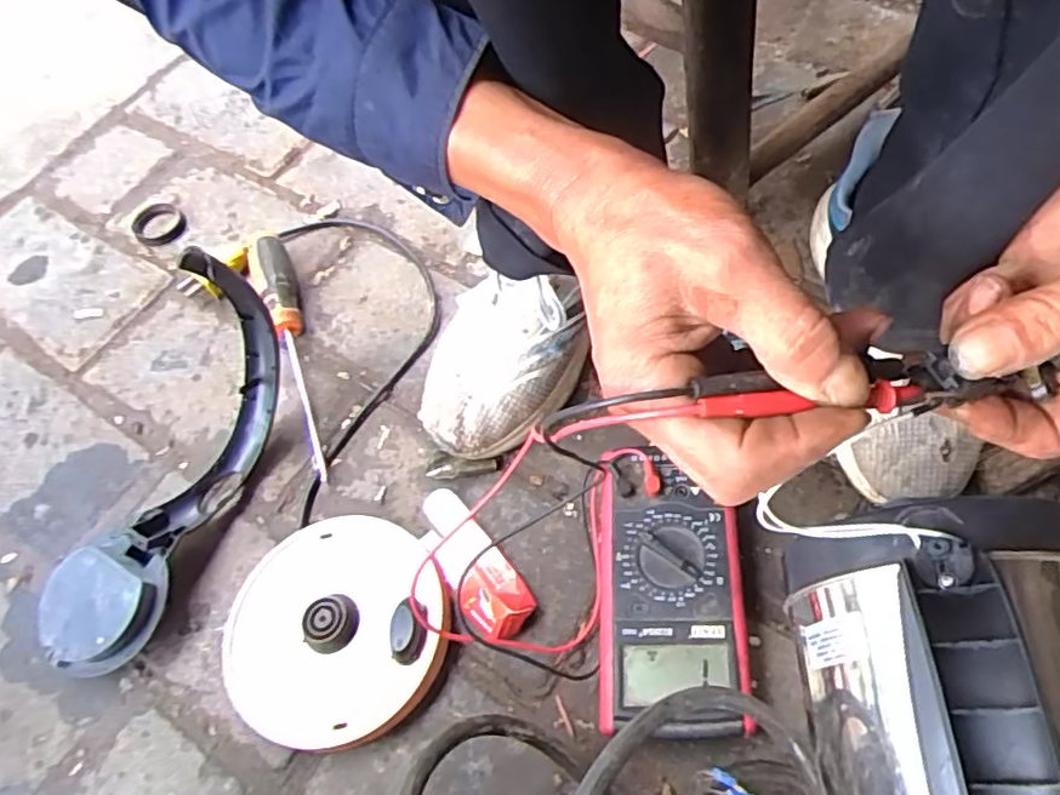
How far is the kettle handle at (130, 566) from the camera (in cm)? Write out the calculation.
Opposite edges: (246, 280), (80, 677)
Real span ≈ 29.0 cm
Apparent span = √((246 − 80)² + (677 − 280)²) = 430 px
Focal length ≈ 700 px
Depth = focal length × real span / apparent span = 700 × 29.0 / 430 = 47.2 cm
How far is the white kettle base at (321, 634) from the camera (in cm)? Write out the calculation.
Opposite edges: (334, 517), (334, 751)
Real span ≈ 15.1 cm
Apparent span = 751 − 517 = 234 px
Depth = focal length × real span / apparent span = 700 × 15.1 / 234 = 45.2 cm
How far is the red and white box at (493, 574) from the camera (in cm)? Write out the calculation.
Opposite edges: (429, 493), (517, 634)
Real span ≈ 11.1 cm
Apparent span = √((517 − 429)² + (634 − 493)²) = 166 px
Depth = focal length × real span / apparent span = 700 × 11.1 / 166 = 46.8 cm
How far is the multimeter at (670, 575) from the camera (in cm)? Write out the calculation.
Opposite edges: (652, 447), (670, 738)
Real span ≈ 18.5 cm
Apparent span = √((670 − 652)² + (738 − 447)²) = 292 px
Depth = focal length × real span / apparent span = 700 × 18.5 / 292 = 44.3 cm
